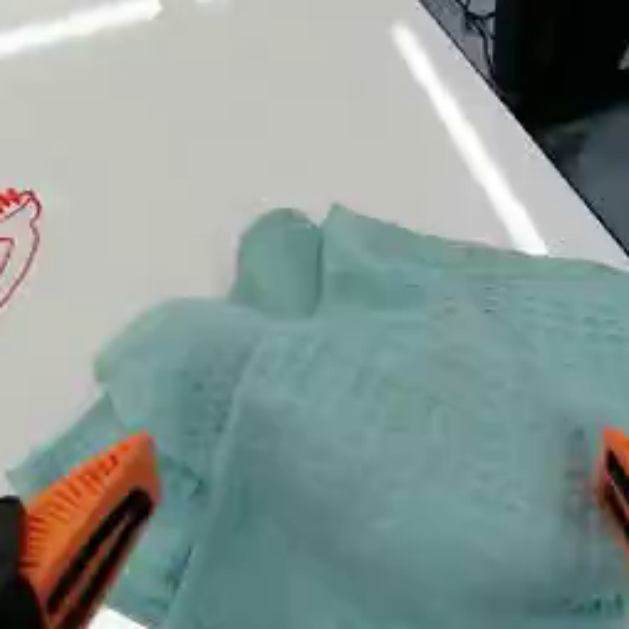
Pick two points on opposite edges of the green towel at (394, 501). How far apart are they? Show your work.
True size ≈ 19.8 cm
Edge pixels: (105, 351), (623, 621)
Size in pixels = √((623 - 105)² + (621 - 351)²) = 584 px
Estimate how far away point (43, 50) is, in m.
0.395
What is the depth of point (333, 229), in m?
0.255
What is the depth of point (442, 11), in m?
1.746
